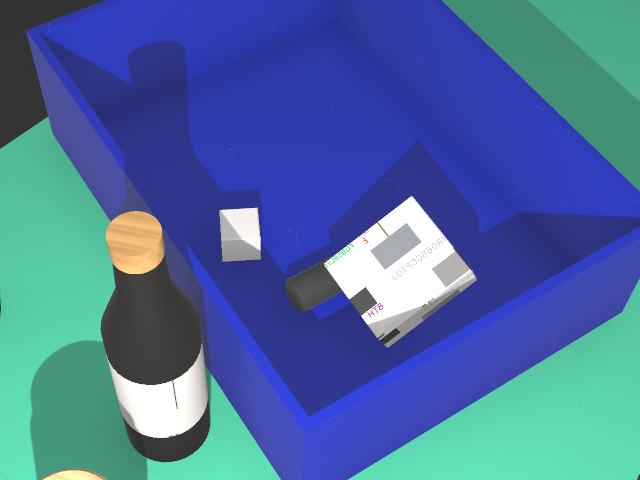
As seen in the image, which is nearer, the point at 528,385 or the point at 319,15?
the point at 528,385

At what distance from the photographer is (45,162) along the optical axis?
87.8 cm

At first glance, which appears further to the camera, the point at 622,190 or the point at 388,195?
the point at 388,195

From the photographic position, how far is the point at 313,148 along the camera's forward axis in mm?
894

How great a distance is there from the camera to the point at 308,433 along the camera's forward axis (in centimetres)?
61.4

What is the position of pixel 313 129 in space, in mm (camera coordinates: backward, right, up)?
(-907, -6, 97)

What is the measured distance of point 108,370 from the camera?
2.507 feet

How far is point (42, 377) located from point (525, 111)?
41.4 centimetres

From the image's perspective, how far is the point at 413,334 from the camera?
2.588 feet

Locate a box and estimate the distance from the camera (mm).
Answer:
(400,272), 743 mm

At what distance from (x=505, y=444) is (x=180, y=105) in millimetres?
410

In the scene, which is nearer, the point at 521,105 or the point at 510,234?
the point at 521,105

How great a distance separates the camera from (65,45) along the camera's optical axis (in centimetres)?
82.3

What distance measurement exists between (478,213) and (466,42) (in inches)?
5.56

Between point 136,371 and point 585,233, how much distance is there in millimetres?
370

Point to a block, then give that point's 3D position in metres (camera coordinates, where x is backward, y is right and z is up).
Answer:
[240, 234], at (-0.800, -0.062, 0.004)

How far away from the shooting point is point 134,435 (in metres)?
0.704

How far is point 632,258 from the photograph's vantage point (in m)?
0.728

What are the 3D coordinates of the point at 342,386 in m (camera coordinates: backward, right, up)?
(-0.760, 0.017, -0.108)
